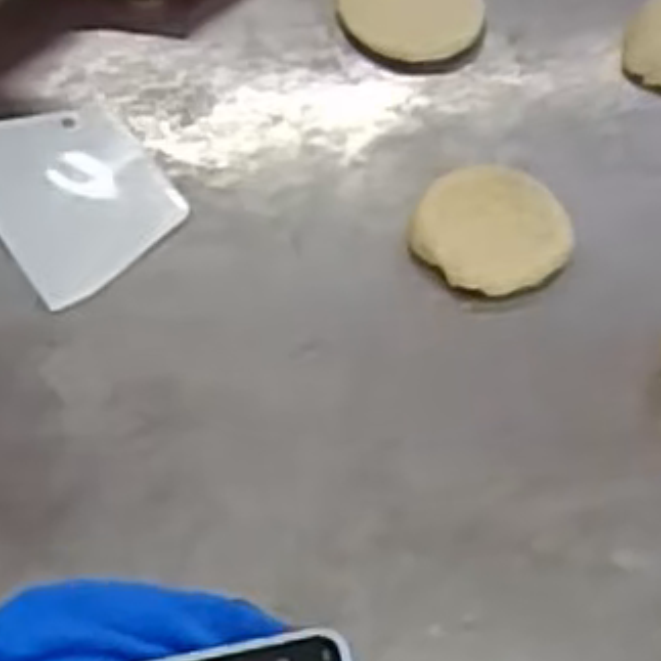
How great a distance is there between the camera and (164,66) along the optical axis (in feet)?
2.557

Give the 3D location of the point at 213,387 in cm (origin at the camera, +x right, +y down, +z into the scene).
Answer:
(-5.4, 2.7, 66.6)

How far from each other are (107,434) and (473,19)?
32.6 centimetres

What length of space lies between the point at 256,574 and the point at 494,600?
0.101m

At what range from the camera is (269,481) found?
63.8 centimetres

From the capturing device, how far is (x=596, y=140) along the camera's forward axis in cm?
75.5

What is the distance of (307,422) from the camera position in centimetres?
65.9

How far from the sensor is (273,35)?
79.1 cm

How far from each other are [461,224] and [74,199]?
7.48 inches

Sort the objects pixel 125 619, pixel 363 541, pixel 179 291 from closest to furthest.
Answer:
1. pixel 125 619
2. pixel 363 541
3. pixel 179 291

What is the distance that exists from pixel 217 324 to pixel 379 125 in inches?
5.82

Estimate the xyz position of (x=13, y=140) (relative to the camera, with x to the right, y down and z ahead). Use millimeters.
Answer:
(-159, -95, 739)

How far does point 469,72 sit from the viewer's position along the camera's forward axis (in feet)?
2.562

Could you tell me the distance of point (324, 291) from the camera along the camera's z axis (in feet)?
2.303

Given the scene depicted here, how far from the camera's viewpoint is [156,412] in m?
0.653

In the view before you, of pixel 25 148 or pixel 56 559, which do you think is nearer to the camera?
pixel 56 559

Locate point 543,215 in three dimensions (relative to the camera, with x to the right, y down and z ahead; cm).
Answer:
(10.4, -5.6, 70.3)

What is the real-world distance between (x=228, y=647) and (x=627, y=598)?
0.172 meters

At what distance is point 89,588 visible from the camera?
1.888ft

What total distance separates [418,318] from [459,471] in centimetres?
8.7

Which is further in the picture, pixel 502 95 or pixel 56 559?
pixel 502 95

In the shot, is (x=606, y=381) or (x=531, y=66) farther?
(x=531, y=66)

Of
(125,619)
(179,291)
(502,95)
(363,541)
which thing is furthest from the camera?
(502,95)
